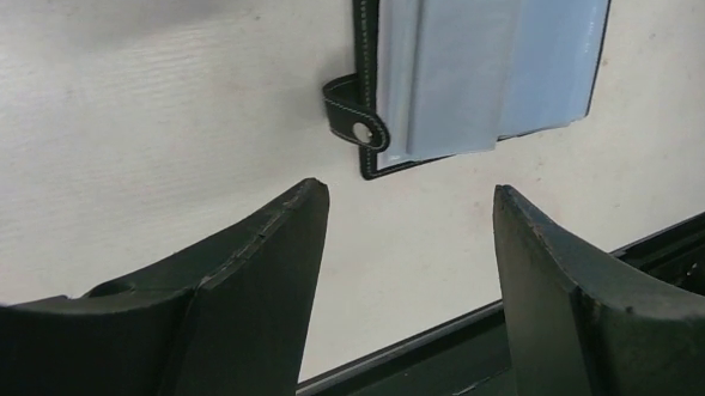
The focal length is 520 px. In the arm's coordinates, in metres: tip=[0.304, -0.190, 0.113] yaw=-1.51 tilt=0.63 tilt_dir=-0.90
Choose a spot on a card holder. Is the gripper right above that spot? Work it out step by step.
Card holder: at (582, 56)
Where the gripper would land: (293, 66)
Error right in the image ≈ 0.165 m
Error up in the image ≈ -0.025 m
Image right, in the arm's axes = (cos(yaw), sin(yaw)) = (cos(-1.51), sin(-1.51)) = (0.061, -0.998)
Image up, in the arm's axes = (-sin(yaw), cos(yaw)) = (0.998, 0.061)
Move = error right × image right + error up × image up = 0.165 × (0.061, -0.998) + (-0.025) × (0.998, 0.061) = (-0.015, -0.166) m
Target = tip + move = (0.304, -0.190) + (-0.015, -0.166) = (0.289, -0.356) m
Length of the move = √((-0.015)² + (-0.166)²) = 0.167 m
Lined up (within 0.02 m)? 0.167 ≥ 0.02, so no
